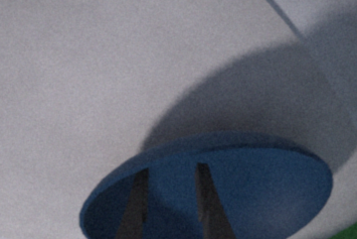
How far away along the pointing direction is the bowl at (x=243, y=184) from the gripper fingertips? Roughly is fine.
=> Around 1 inch to go.
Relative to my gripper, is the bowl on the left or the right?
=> Right, I think.
